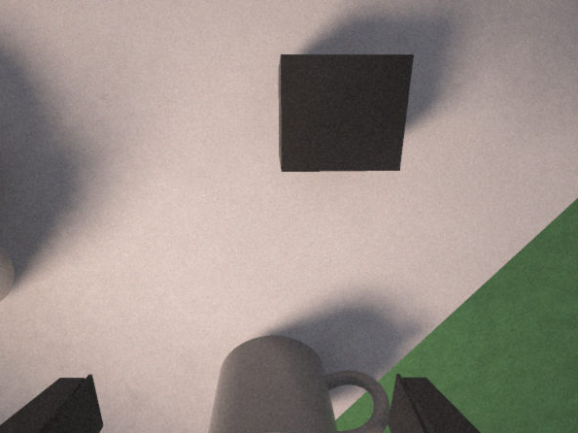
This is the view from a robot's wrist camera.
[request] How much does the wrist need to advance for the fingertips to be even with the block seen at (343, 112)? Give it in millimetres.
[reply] 89 millimetres
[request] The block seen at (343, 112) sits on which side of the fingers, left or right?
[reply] right
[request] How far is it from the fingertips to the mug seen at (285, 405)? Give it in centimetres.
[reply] 12.2 centimetres
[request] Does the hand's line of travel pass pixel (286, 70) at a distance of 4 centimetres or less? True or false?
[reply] false
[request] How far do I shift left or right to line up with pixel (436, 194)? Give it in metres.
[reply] 0.111 metres right
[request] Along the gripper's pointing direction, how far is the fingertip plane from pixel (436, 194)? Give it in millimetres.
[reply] 141 millimetres
